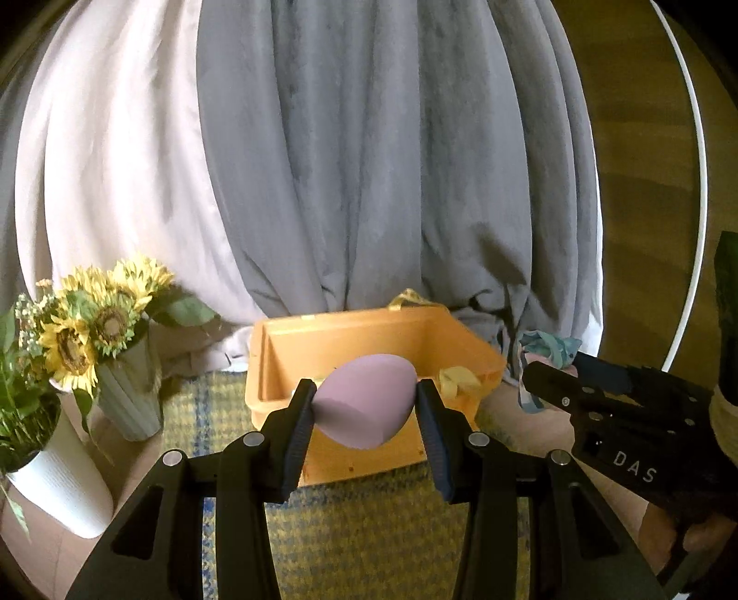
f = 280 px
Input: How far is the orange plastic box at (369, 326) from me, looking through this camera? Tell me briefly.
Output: Looks like 0.427 metres.
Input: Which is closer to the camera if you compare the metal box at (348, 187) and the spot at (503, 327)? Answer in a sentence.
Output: I don't see any metal box in this image.
